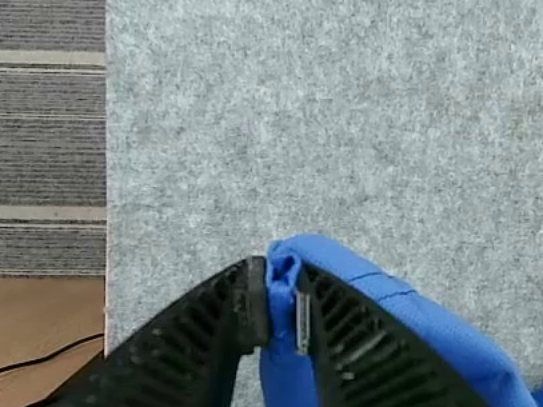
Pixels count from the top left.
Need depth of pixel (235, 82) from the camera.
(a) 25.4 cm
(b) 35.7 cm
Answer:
(a) 25.4 cm
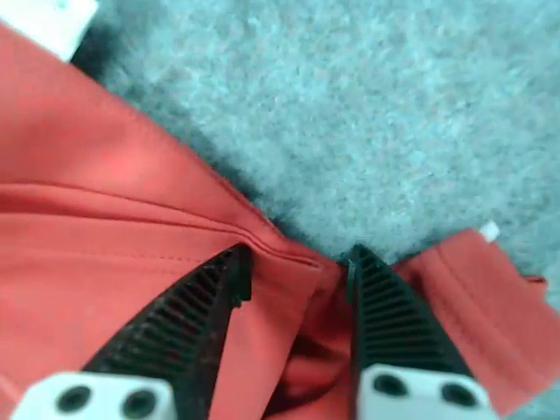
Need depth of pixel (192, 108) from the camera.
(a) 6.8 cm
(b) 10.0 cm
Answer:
(b) 10.0 cm
